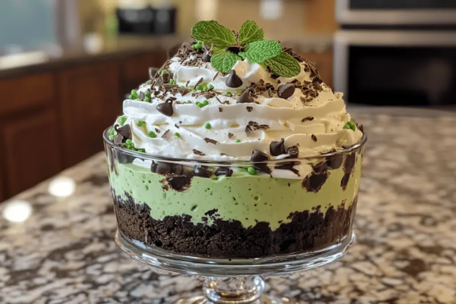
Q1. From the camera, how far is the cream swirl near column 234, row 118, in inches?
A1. approximately 20.7 inches

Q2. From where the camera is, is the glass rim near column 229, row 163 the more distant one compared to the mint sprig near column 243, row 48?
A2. no

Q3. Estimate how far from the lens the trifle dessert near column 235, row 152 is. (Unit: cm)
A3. approximately 51.1 centimeters

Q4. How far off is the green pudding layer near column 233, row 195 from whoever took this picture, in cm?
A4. approximately 50.4 centimeters

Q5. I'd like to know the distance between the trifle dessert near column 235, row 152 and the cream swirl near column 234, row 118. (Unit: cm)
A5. approximately 2.7 centimeters

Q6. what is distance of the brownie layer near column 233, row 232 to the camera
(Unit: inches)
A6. approximately 20.2 inches

